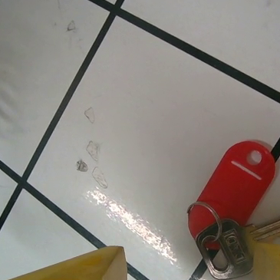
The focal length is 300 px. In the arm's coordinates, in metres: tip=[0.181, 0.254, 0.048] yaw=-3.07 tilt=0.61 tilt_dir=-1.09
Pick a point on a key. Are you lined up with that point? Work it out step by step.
Key: at (229, 247)
Going straight down, the gripper lands at: (211, 238)
Error right in the image: about 0.008 m
Error up in the image: about -0.004 m
Image right, in the arm's axes = (cos(yaw), sin(yaw)) = (cos(-3.07), sin(-3.07)) = (-0.997, -0.072)
Image up, in the arm's axes = (-sin(yaw), cos(yaw)) = (0.072, -0.997)
Move = error right * image right + error up * image up = 0.008 * (-0.997, -0.072) + (-0.004) * (0.072, -0.997) = (-0.008, 0.003) m
Target = tip + move = (0.181, 0.254) + (-0.008, 0.003) = (0.173, 0.257) m
Length of the move = sqrt((-0.008)^2 + 0.003^2) = 0.009 m
Lined up (within 0.02 m)? 0.009 < 0.02, so yes
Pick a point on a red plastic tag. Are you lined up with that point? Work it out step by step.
Red plastic tag: at (235, 180)
Going straight down, the gripper lands at: (211, 238)
Error right in the image: about 0.011 m
Error up in the image: about 0.024 m
Image right, in the arm's axes = (cos(yaw), sin(yaw)) = (cos(-3.07), sin(-3.07)) = (-0.997, -0.072)
Image up, in the arm's axes = (-sin(yaw), cos(yaw)) = (0.072, -0.997)
Move = error right * image right + error up * image up = 0.011 * (-0.997, -0.072) + 0.024 * (0.072, -0.997) = (-0.009, -0.025) m
Target = tip + move = (0.181, 0.254) + (-0.009, -0.025) = (0.172, 0.229) m
Length of the move = sqrt((-0.009)^2 + (-0.025)^2) = 0.027 m
Lined up (within 0.02 m)? 0.027 >= 0.02, so no
